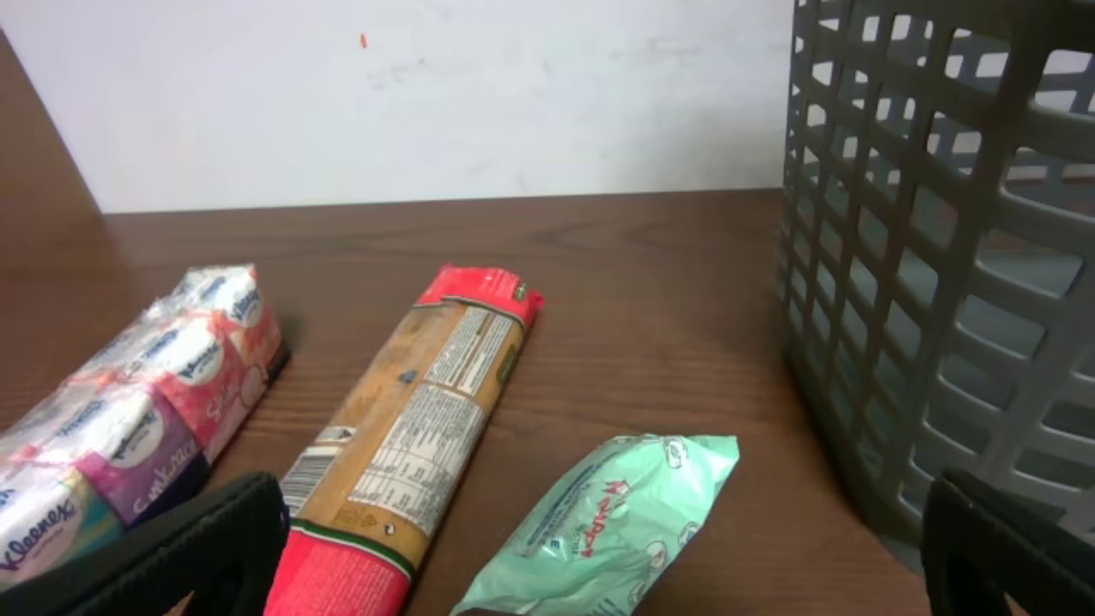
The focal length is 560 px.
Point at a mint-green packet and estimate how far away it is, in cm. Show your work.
Location: (613, 522)
Opposite edges: (551, 490), (656, 578)
Span in the image = √((656 - 551)² + (578 - 490)²) = 137 px
Real span ≈ 5.5 cm
Depth = focal length × real span / span in the image = 560 × 5.5 / 137 = 22.5 cm
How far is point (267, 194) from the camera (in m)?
0.624
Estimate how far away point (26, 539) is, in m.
0.214
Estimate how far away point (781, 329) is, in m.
0.392
